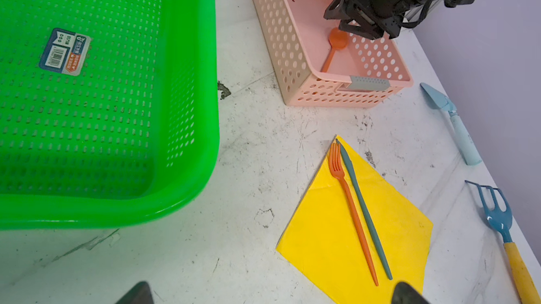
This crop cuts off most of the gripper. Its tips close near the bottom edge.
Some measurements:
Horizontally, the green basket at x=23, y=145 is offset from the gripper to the left.
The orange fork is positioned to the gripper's right.
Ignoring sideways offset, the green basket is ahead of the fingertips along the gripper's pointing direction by sixteen centimetres.
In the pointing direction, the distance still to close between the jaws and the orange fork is twenty-eight centimetres.
